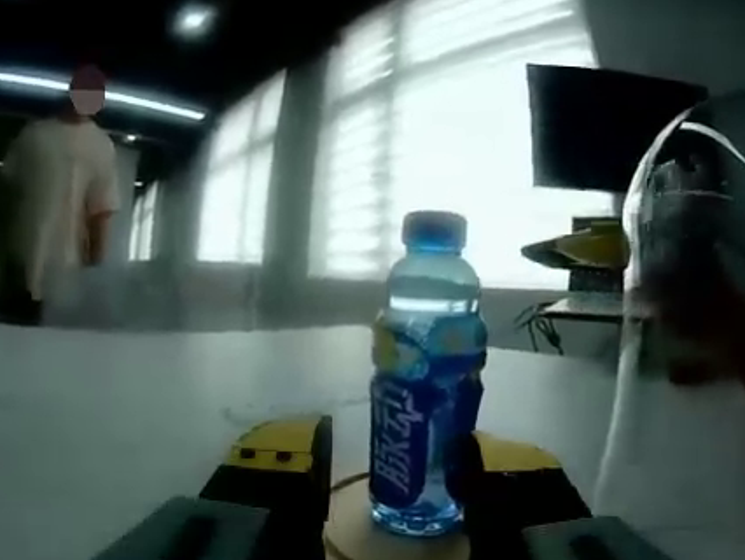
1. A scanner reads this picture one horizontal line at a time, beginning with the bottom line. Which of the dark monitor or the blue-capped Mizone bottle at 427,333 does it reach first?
The blue-capped Mizone bottle
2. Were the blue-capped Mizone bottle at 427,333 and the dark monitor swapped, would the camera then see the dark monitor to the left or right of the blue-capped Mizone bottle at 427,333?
Left
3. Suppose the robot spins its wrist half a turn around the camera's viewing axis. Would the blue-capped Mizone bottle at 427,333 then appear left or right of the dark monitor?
Right
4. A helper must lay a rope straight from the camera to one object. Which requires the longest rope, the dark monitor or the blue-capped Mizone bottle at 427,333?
The dark monitor
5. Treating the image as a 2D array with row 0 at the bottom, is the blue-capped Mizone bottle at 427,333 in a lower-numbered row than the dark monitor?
Yes
